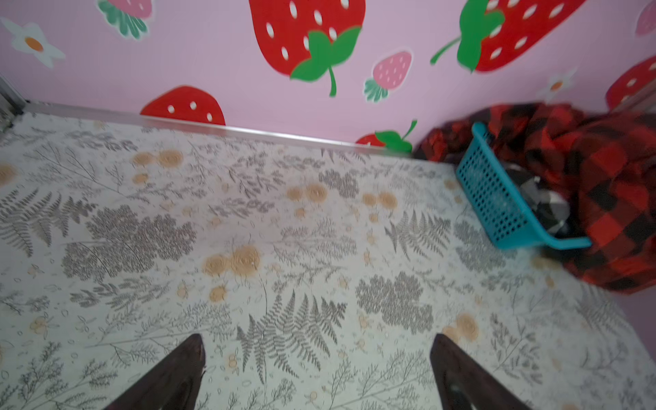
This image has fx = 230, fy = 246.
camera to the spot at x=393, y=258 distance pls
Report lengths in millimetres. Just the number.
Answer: 396
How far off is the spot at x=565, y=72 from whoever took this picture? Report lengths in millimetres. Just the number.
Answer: 432
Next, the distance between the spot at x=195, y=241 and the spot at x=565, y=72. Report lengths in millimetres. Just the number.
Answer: 713
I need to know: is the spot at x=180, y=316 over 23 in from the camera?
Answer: No
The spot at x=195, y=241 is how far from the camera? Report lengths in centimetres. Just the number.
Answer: 34.0
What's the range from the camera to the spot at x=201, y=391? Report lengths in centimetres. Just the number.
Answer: 26.2
